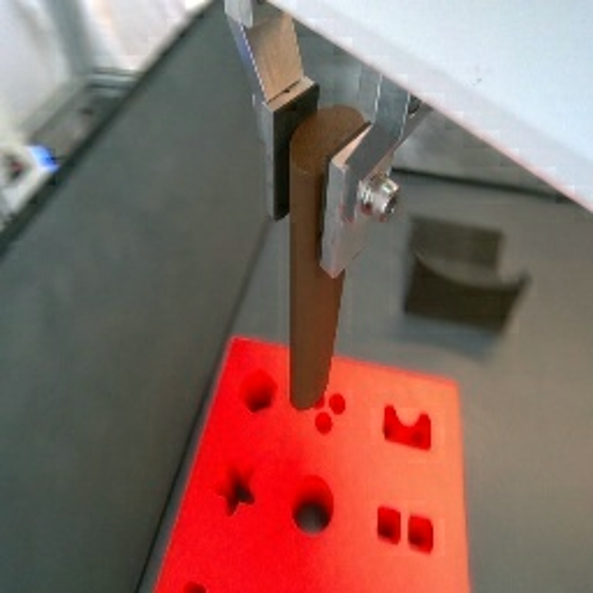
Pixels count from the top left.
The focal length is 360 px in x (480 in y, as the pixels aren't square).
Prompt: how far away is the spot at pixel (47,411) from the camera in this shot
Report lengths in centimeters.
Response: 30 centimeters.

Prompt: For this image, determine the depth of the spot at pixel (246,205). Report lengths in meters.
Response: 0.52 meters.

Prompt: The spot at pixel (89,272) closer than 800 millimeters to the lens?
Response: Yes.

